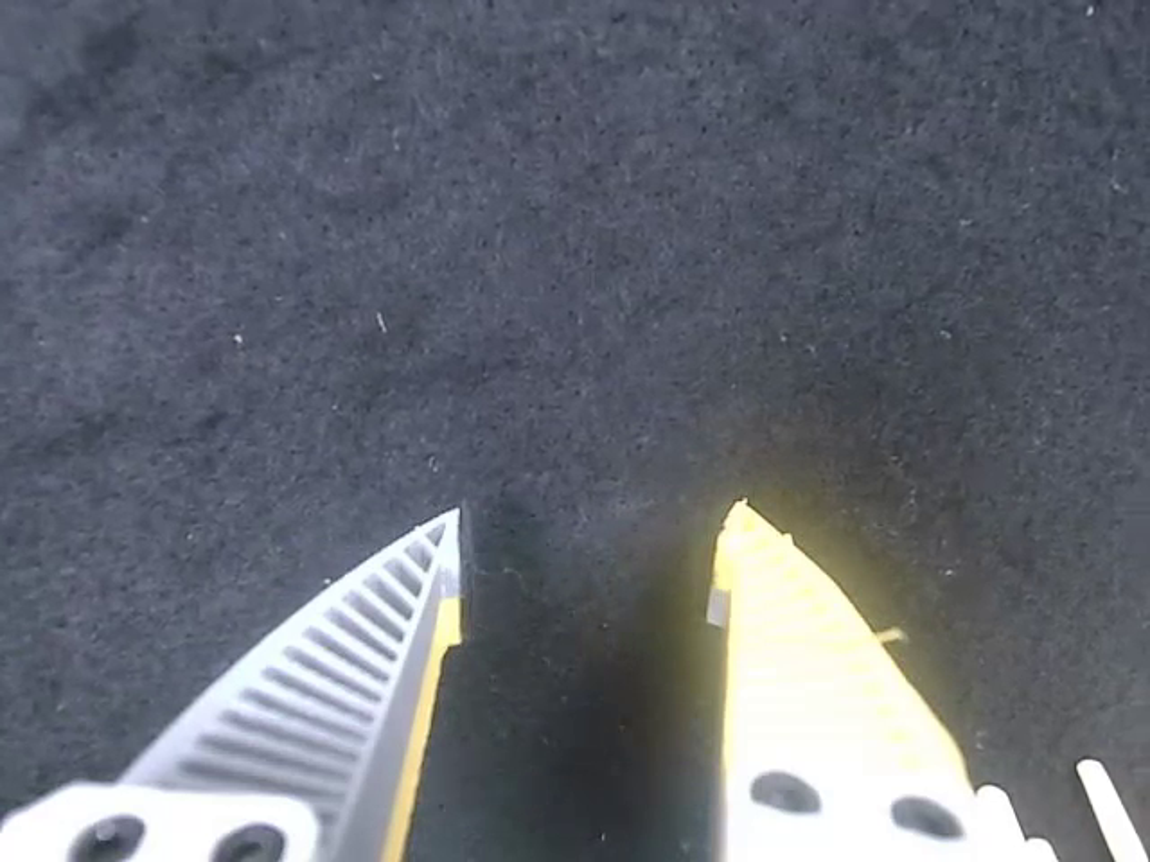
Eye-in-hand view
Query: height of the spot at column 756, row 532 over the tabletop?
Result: Its height is 2.1 cm.
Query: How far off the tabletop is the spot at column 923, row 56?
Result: It's 0.0 cm up.
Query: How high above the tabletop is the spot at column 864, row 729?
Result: Its height is 6.0 cm.
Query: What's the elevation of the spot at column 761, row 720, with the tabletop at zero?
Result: It's 5.7 cm up.
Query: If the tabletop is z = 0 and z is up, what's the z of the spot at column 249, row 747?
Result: It's 5.3 cm up.
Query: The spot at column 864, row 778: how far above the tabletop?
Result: It's 6.7 cm up.
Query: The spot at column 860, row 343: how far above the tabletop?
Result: It's 0.0 cm up.
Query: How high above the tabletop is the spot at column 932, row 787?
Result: Its height is 6.9 cm.
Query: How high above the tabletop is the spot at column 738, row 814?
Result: It's 6.9 cm up.
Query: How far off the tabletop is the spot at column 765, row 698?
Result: Its height is 5.4 cm.
